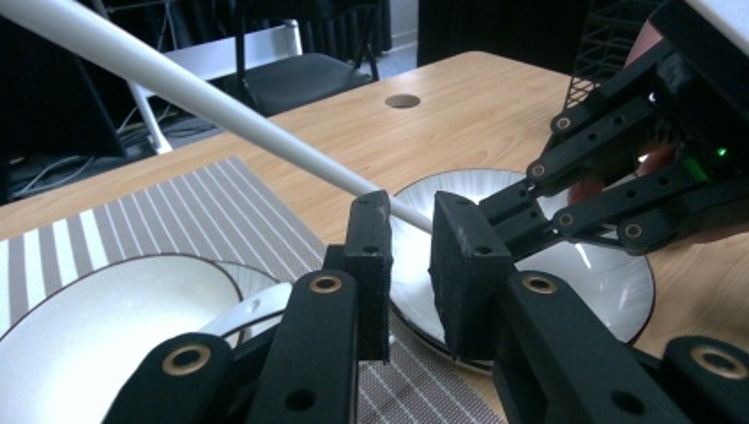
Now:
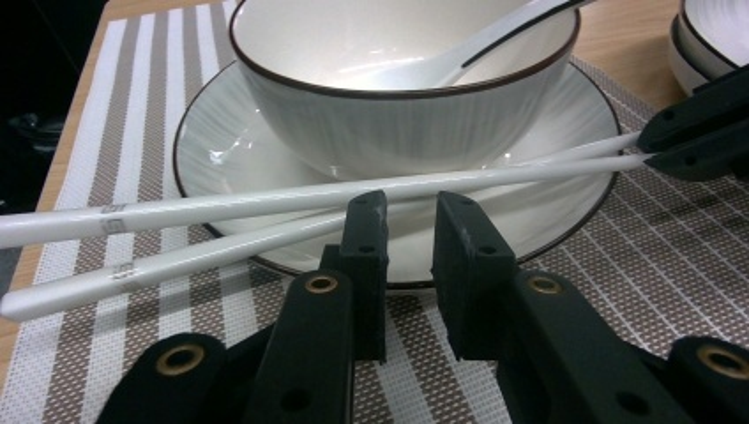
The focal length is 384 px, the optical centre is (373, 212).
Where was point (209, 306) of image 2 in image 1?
out of view
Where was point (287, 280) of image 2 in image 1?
out of view
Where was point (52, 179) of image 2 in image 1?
out of view
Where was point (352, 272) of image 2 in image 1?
on the gripper
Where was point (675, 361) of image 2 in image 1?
on the gripper
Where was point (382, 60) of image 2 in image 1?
[141, 340]
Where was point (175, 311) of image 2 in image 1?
out of view
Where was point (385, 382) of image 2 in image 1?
out of view
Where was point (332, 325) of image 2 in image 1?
on the gripper
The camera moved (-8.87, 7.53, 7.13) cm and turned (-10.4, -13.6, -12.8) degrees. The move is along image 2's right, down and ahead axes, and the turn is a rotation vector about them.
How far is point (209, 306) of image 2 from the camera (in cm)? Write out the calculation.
Same point in image 1: out of view, so can't triangulate
Depth by eye ~ 13.9 cm
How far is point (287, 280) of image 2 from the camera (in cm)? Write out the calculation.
Same point in image 1: out of view, so can't triangulate
Depth by eye ~ 14.5 cm
